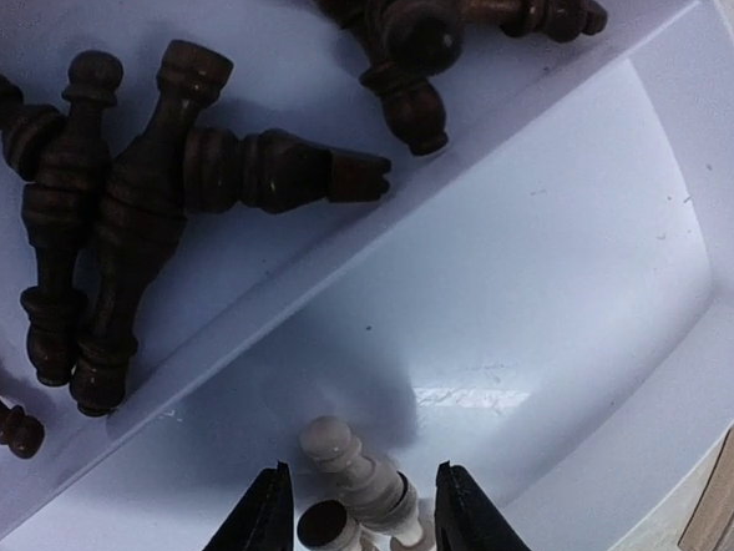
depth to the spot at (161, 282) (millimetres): 87
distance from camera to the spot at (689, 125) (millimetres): 96
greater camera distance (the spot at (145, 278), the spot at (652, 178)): spot at (652, 178)
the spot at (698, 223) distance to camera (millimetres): 115
